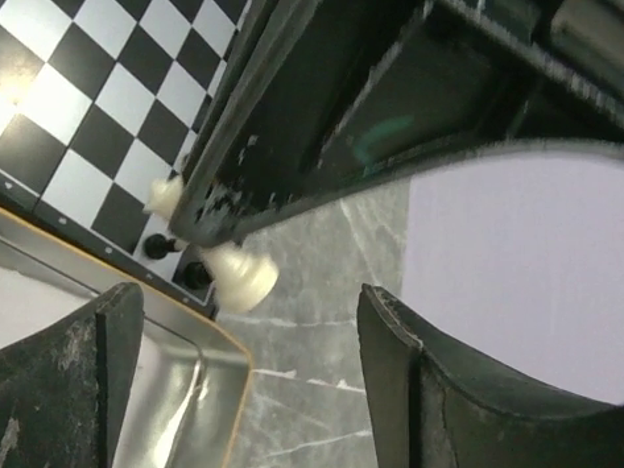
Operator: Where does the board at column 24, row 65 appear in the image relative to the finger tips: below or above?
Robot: above
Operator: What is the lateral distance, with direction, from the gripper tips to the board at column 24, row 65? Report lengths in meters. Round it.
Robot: left: 0.12
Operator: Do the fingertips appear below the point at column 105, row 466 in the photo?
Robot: no
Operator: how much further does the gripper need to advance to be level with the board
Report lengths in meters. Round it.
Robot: 0.17
